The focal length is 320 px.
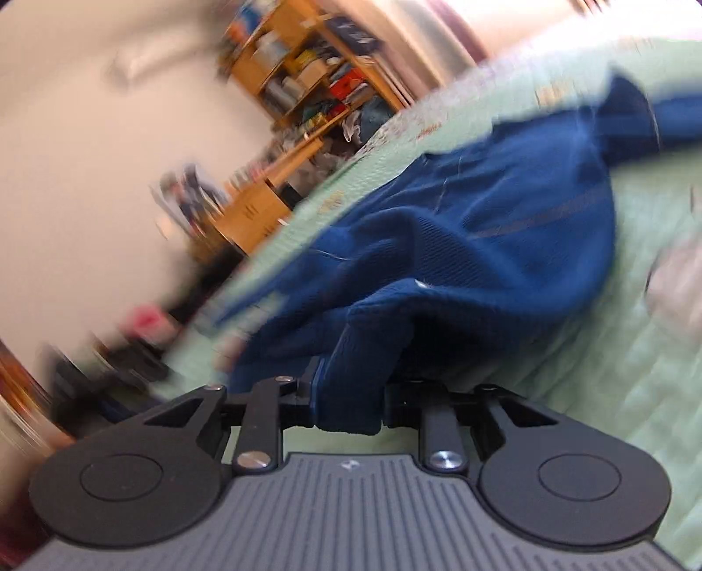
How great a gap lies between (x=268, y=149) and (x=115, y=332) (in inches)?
71.13

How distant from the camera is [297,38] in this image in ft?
6.29

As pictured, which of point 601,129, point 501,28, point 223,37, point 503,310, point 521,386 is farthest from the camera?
point 223,37

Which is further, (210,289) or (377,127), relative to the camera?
(377,127)

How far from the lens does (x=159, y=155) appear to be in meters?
1.88

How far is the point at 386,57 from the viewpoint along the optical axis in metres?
2.02

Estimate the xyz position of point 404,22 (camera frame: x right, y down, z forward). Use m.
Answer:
(0.373, -1.871, 1.763)

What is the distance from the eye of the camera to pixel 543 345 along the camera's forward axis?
0.490 feet

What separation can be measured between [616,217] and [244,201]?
1.72 m

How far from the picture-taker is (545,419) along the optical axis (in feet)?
0.22

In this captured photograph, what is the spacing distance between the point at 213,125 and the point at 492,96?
2227 millimetres

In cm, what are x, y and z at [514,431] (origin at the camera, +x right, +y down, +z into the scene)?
(3.6, 3.2, 6.1)

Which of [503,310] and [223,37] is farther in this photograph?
[223,37]

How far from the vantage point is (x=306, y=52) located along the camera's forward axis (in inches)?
82.06

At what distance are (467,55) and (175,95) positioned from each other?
2206 mm

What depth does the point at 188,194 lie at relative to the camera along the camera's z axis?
194.4 cm

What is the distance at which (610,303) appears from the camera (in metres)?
0.13
